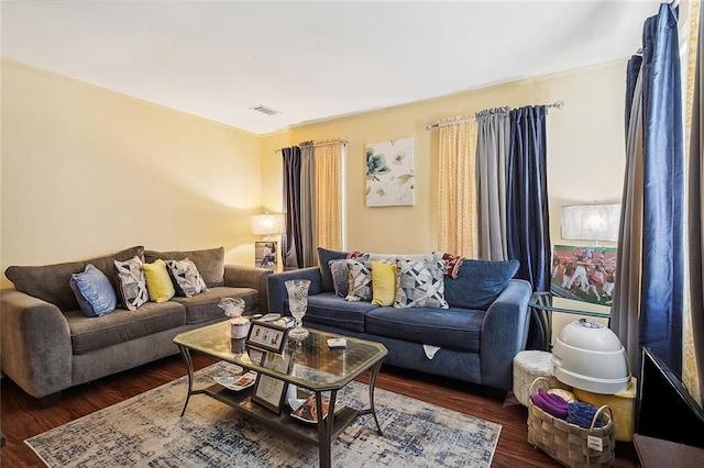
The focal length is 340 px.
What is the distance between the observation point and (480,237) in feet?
10.1

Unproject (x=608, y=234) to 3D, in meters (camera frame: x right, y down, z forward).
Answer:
(1.79, 0.00, 2.35)

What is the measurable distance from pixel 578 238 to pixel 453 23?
1.77 meters

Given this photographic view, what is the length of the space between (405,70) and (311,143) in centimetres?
168

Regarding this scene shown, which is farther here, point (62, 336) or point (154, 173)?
point (154, 173)

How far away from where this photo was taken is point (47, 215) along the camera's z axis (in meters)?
2.78

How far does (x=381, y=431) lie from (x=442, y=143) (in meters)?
2.55

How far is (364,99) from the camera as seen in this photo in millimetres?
3420

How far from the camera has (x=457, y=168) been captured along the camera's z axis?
3217 millimetres

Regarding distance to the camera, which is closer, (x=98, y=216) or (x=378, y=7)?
(x=378, y=7)

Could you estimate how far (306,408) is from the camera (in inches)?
67.4

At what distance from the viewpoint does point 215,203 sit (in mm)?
4137

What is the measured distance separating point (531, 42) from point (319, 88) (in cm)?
173

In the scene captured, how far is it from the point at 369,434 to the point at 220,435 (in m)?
0.80

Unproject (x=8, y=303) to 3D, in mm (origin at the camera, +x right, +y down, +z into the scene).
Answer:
(-2250, 457, 2211)

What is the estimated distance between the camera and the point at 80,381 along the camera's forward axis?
88.8 inches

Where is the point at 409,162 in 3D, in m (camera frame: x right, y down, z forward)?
(0.60, -0.75, 3.53)

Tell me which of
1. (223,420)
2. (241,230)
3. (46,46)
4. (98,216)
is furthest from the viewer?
(241,230)

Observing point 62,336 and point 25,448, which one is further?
point 62,336

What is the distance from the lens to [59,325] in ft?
7.06

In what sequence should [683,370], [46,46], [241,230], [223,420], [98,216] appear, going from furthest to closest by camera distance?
[241,230] > [98,216] > [46,46] > [223,420] > [683,370]

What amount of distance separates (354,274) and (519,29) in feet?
7.13

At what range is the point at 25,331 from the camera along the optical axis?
2047 millimetres
